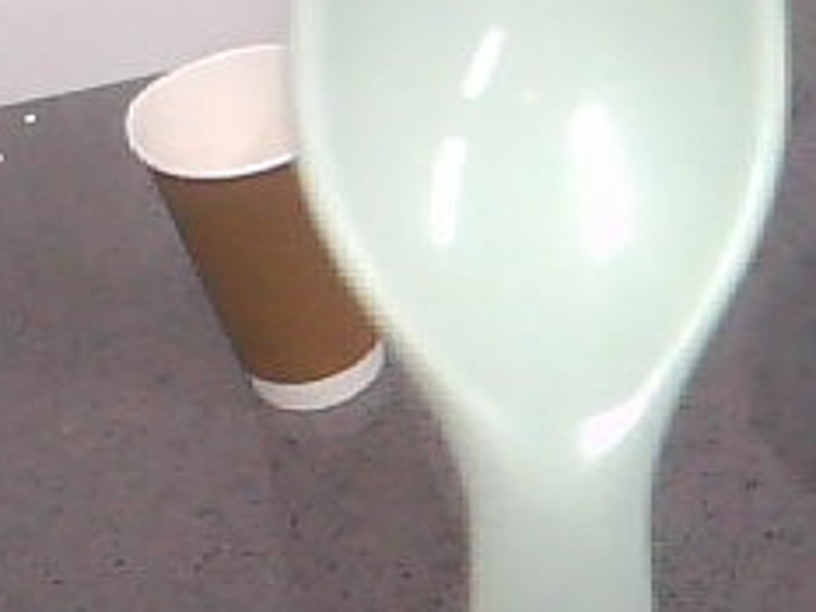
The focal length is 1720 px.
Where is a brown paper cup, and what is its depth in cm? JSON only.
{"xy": [211, 127], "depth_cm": 67.4}
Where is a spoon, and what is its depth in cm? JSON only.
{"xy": [537, 33], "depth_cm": 15.0}
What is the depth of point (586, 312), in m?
0.137
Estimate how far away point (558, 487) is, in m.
0.122
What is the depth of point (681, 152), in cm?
14.7
